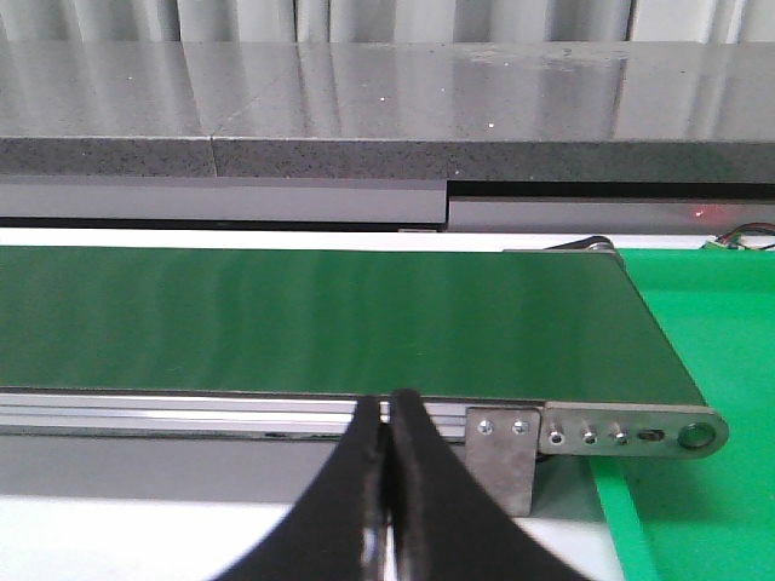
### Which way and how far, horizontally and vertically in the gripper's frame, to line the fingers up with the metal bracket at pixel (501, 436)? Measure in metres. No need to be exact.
It's 0.05 metres right and 0.10 metres down in the gripper's frame.

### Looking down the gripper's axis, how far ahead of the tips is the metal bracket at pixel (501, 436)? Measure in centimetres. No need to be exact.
14 centimetres ahead.

